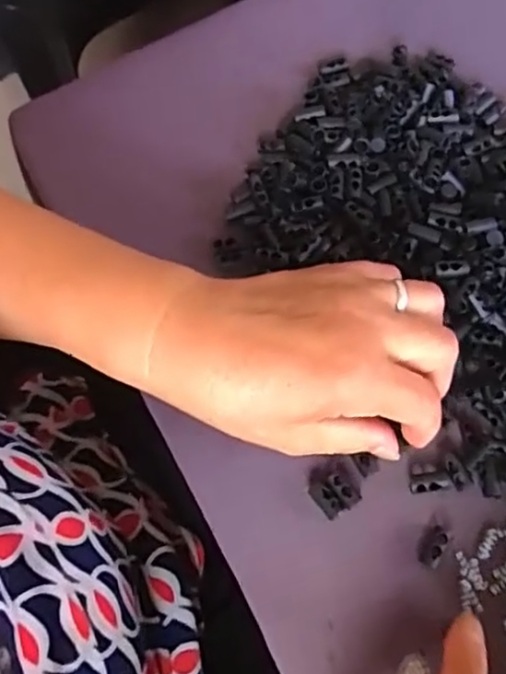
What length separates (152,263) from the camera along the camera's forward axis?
296mm

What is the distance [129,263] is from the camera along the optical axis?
29.5 centimetres

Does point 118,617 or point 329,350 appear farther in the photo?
point 118,617

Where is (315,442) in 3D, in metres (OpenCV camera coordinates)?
(0.028, 0.045, 0.285)

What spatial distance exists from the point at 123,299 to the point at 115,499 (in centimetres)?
16.0

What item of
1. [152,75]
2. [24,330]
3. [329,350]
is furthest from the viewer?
[152,75]

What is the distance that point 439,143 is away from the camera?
1.152 feet

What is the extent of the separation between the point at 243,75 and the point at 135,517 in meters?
0.277

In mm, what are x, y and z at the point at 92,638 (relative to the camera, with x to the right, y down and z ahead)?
(-67, 127, 299)

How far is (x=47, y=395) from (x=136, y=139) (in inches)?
6.78

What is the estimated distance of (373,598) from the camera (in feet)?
0.994

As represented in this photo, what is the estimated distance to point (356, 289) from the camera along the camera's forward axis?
0.911ft

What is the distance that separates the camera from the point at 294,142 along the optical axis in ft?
1.205

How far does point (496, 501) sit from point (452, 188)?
0.164m

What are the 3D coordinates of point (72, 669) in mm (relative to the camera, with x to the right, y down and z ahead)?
(-71, 133, 286)

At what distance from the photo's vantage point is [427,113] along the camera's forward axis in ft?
1.180

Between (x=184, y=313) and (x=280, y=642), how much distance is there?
15.6cm

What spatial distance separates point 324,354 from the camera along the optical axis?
25.4 centimetres

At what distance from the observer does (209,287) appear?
286mm

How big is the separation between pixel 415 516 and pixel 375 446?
0.127 feet

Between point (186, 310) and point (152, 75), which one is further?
point (152, 75)

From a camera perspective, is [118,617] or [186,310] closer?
[186,310]

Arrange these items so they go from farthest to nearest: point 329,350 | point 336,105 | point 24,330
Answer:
1. point 336,105
2. point 24,330
3. point 329,350
